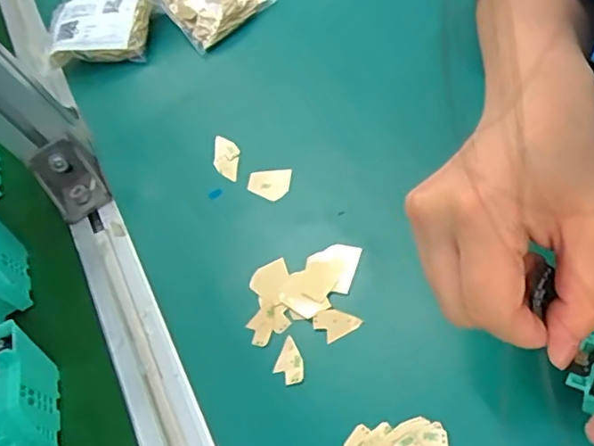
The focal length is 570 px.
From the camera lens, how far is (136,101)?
1.542 ft

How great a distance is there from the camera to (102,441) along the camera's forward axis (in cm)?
33.2

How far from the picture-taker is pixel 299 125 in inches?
15.46

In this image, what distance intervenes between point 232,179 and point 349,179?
0.09 meters

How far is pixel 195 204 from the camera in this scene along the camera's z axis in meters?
0.39

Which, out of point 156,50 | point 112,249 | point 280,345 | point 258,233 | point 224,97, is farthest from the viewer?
point 156,50

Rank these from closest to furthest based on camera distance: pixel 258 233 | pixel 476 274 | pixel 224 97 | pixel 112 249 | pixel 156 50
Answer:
pixel 476 274
pixel 258 233
pixel 112 249
pixel 224 97
pixel 156 50

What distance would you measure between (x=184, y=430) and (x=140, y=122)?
24.8cm

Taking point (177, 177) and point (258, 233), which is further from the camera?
point (177, 177)

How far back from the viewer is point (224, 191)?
1.276 ft

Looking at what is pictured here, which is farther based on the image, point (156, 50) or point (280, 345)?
point (156, 50)

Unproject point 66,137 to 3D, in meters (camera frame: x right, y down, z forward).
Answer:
(-0.164, -0.061, 0.418)

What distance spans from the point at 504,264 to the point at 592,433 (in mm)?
77

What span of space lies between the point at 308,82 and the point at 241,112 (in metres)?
0.05

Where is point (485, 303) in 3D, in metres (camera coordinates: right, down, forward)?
(0.065, 0.028, 0.194)

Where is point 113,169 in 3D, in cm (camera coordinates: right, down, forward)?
(-13.6, -3.9, 43.4)

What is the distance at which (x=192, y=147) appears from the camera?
0.42 metres

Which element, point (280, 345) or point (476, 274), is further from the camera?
point (280, 345)

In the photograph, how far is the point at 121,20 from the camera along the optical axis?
0.50 m

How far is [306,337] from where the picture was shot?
0.31 meters

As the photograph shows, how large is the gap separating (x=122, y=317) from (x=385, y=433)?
0.579 feet

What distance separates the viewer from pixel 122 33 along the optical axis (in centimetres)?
50.3

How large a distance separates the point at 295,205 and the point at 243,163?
5.7cm
